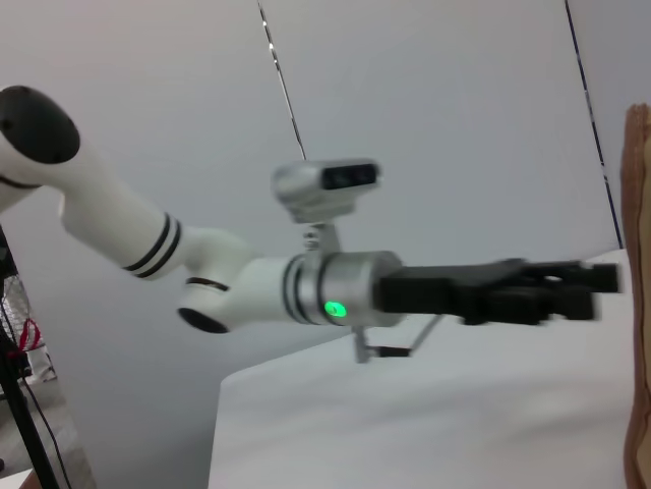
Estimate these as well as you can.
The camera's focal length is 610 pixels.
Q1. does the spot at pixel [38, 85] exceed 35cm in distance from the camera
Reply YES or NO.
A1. YES

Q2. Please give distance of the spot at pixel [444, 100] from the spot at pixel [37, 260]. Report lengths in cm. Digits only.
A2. 57.7

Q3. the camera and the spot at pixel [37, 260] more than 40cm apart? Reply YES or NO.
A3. YES

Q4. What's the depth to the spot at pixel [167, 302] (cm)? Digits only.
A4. 82.7

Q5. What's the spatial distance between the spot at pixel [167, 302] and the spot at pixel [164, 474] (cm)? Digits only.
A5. 24.1

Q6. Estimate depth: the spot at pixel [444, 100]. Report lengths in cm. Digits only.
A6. 84.5

